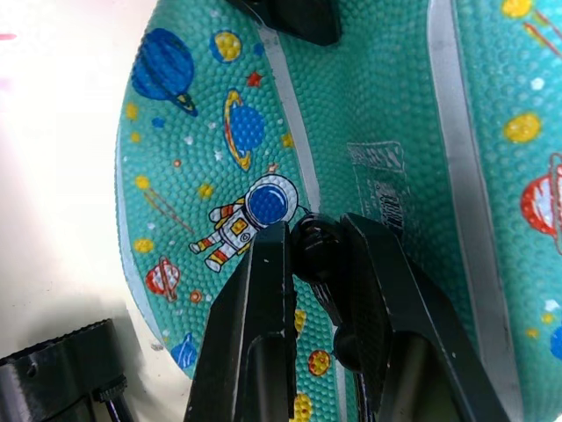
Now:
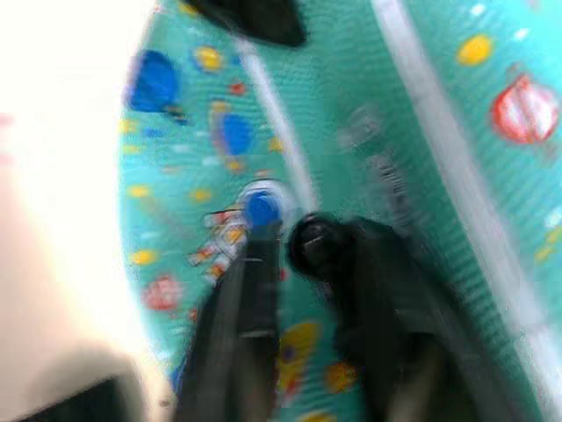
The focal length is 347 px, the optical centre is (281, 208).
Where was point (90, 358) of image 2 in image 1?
[77, 311]
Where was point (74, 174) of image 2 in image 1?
[61, 109]
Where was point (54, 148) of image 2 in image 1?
[36, 73]
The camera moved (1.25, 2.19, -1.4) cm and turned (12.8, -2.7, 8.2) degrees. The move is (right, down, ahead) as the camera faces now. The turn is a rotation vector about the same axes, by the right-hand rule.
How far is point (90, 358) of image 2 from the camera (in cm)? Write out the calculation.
Same point in image 1: (77, 311)
Lens distortion: small
Without the rotation = (77, 311) rotated by (-12.8, 2.7, -8.2) degrees = (102, 429)
Shift in y = 429 - 358 = 71 px
Pixels from centre = 429 - 208 = 221 px
Depth = (focal length * move down - pixels from centre * move ahead) / shift = (347 * 2.19 - 221 * (-1.4)) / 71 = (759.93 - (-309.4)) / 71 = 1069.33 / 71 = 15.1 cm
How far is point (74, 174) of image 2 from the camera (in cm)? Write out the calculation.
Same point in image 1: (61, 109)
Lens distortion: small
Without the rotation = (61, 109) rotated by (-12.8, 2.7, -8.2) degrees = (83, 219)
Shift in y = 219 - 174 = 45 px
Pixels from centre = 219 - 208 = 11 px
Depth = (focal length * move down - pixels from centre * move ahead) / shift = (347 * 2.19 - 11 * (-1.4)) / 45 = (759.93 - (-15.4)) / 45 = 775.33 / 45 = 17.2 cm
